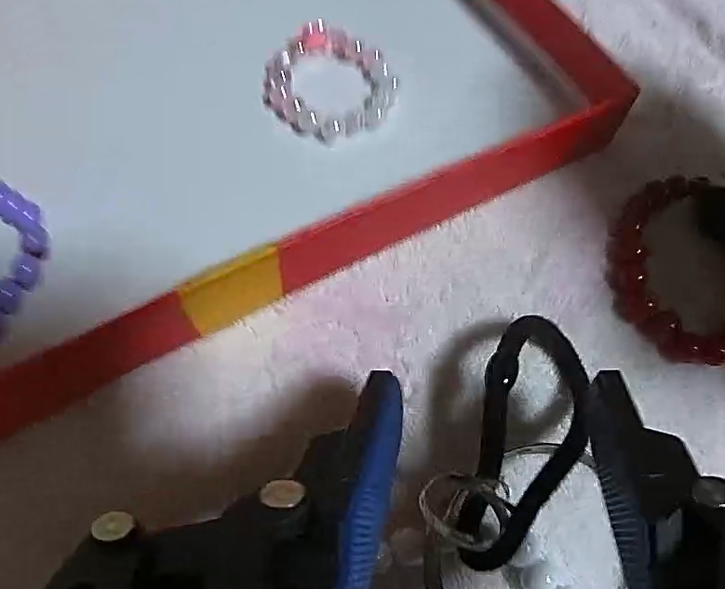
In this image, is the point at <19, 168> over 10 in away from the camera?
No.
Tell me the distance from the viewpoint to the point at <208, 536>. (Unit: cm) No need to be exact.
8 cm.
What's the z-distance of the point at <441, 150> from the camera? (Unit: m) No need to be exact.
0.18 m.
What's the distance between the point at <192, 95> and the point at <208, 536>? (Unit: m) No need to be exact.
0.15 m.
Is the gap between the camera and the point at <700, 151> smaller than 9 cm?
No.
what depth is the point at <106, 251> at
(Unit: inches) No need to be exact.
6 in.
